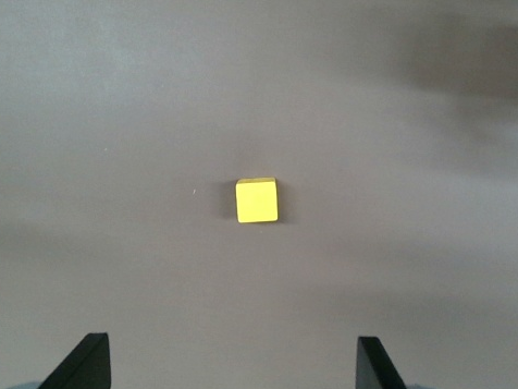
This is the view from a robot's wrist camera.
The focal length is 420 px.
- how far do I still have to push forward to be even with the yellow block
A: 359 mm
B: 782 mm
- A
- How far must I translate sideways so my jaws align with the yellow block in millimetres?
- 3 mm to the right
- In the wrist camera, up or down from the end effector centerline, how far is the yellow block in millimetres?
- 17 mm up
